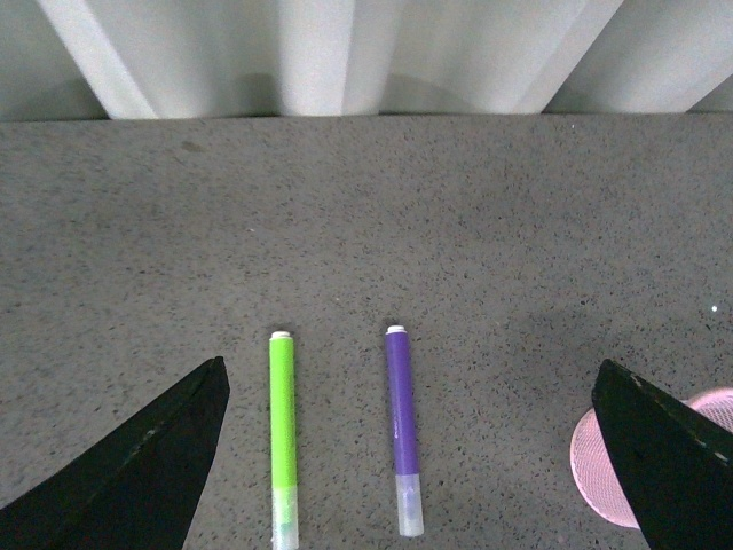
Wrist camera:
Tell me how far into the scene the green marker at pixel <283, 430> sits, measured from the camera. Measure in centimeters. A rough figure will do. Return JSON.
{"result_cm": 29}
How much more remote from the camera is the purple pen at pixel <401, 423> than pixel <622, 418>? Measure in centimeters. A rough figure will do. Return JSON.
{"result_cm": 21}
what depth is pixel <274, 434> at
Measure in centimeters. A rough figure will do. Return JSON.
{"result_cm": 29}
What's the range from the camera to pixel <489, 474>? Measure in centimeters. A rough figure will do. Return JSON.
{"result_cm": 31}
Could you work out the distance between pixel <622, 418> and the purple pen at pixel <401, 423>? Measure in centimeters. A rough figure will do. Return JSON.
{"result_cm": 22}
